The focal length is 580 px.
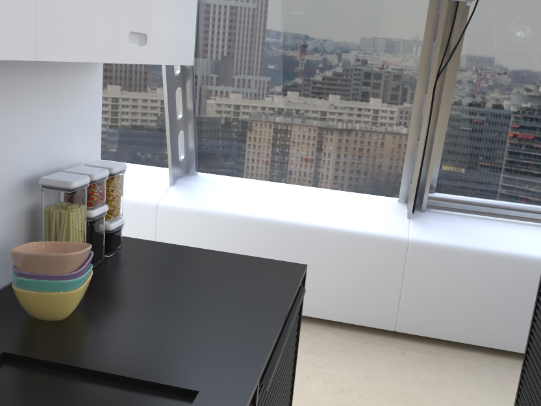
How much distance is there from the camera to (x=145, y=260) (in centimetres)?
198

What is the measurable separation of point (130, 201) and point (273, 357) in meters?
2.32

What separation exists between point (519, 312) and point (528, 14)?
1.65 meters

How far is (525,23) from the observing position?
3.11 m

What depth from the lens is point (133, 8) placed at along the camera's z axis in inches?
59.0

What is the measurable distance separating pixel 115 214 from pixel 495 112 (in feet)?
7.85

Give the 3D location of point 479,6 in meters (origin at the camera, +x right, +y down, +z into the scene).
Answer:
(1.14, -1.07, 3.12)

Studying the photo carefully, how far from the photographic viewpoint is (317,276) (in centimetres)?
348

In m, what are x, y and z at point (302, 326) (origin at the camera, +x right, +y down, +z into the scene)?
(0.19, 0.75, 3.53)

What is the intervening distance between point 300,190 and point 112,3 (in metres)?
2.58

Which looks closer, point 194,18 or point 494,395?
point 194,18

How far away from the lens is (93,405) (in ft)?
3.93

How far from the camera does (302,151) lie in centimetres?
378

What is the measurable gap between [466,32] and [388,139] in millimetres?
773

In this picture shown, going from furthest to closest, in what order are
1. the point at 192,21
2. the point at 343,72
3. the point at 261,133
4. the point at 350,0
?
1. the point at 261,133
2. the point at 343,72
3. the point at 350,0
4. the point at 192,21

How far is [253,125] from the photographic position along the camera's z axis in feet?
12.4

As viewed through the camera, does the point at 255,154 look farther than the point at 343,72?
Yes

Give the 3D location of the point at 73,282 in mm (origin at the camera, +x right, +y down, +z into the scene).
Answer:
(-494, 199, 1450)

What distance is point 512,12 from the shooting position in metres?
3.10

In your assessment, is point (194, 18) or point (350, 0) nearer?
point (194, 18)

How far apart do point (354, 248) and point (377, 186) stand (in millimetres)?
580

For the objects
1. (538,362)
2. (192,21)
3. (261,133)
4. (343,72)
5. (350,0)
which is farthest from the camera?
(261,133)

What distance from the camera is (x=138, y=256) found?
201cm
